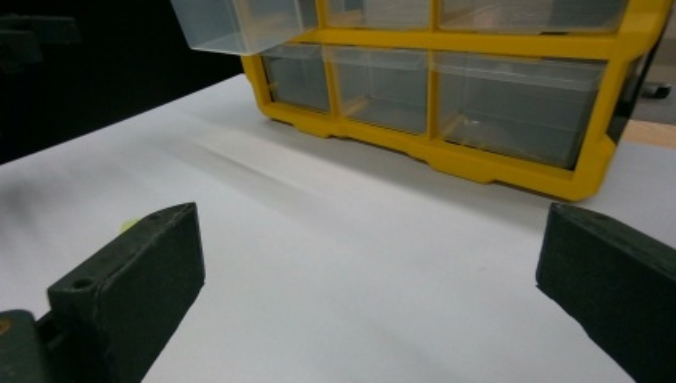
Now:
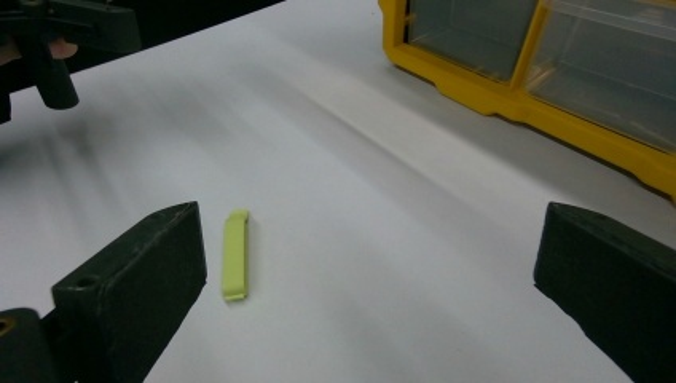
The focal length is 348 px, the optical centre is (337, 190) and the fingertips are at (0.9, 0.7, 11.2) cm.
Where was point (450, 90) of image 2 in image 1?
[302, 126]
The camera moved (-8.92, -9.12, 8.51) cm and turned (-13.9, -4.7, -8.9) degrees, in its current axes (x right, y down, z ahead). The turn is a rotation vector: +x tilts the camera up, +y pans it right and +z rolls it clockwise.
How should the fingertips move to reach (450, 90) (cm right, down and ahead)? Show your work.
Same point in image 1: (302, 126)
Lens distortion: small
With the camera's turn undone = (302, 126) rotated by (13.9, 4.7, 8.9) degrees = (347, 31)
Disparity in x = 347 − 450 = -103 px
Pixels from centre = 347 − 337 = 10 px
Depth = (focal length × move right − pixels from centre × move ahead) / disparity = (348 × (-8.92) − 10 × 8.51) / (-103) = (-3104.16 − 85.1) / (-103) = -3189.26 / (-103) = 31.0 cm
Right of the camera = (x − centre x) × depth / focal length = (450 − 337) × 31.0 / 348 = 10.1 cm
Down from the camera = (y − centre y) × depth / focal length = (90 − 190) × 31.0 / 348 = -8.9 cm
From the fingertips = (right, down, depth) − fingertips = (10.1, -8.9, 31.0) − (0.9, 0.7, 11.2) = (9.2, -9.6, 19.8) cm
Between the fingers? no
